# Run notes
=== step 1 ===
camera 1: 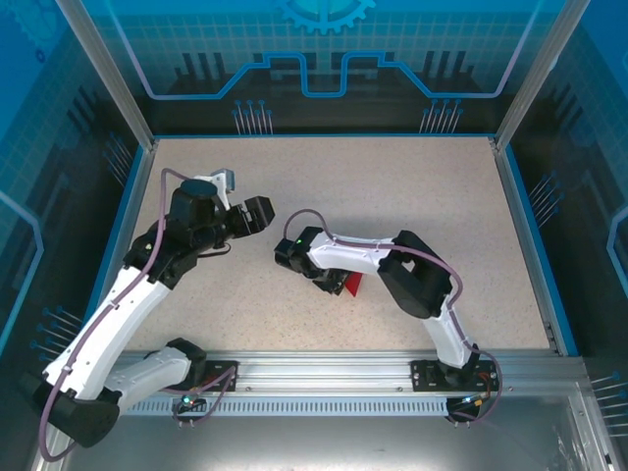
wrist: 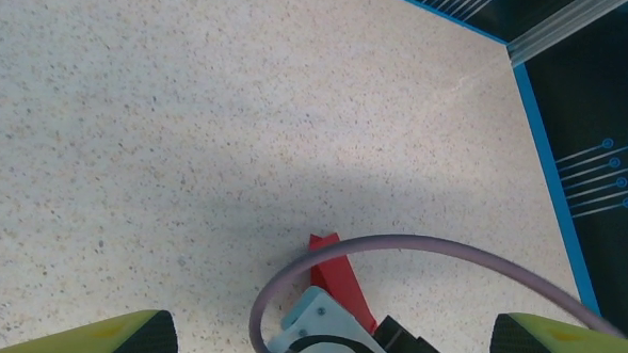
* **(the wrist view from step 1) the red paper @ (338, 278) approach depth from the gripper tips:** 24cm
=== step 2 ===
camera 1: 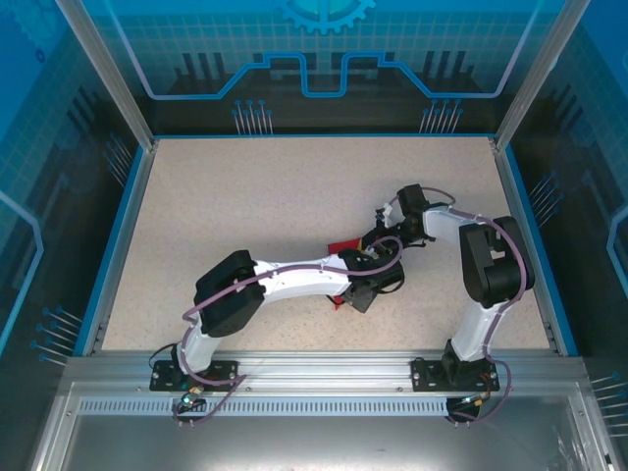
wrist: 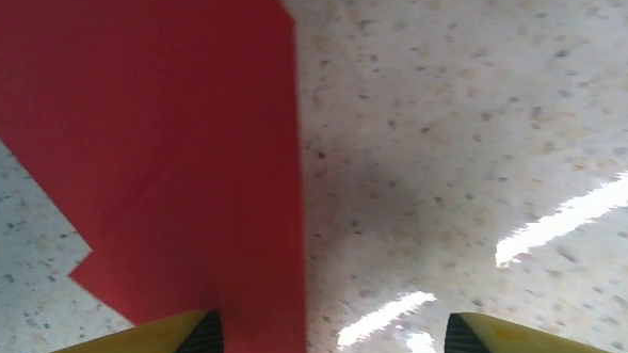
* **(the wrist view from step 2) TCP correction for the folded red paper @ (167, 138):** left 5cm / up 3cm
